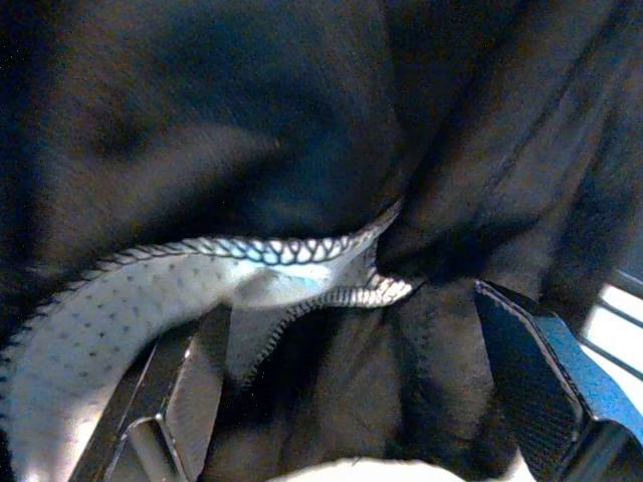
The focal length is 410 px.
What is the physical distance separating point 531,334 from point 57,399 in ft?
0.32

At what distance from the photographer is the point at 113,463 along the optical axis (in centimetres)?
6.5

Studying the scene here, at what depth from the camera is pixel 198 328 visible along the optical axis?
0.08m

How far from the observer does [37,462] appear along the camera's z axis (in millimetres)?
77

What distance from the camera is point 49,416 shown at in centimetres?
8.0

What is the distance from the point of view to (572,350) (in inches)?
3.03

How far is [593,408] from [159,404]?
0.07 metres

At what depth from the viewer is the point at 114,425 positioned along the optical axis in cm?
6.7

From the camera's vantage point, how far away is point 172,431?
0.229ft

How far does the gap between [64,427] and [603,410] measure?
0.10 m

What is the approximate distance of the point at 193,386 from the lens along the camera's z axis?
0.253 feet

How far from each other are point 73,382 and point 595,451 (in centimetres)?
9.9

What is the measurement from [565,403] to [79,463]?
3.08 inches

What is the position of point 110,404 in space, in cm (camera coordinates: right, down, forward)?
(-3.8, 3.0, 7.2)

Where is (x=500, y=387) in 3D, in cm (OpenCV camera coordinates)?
(4.2, 3.5, 9.6)

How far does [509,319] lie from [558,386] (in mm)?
23

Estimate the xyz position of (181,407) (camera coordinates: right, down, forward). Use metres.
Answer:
(-0.025, 0.030, 0.073)

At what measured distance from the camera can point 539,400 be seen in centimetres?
7.9
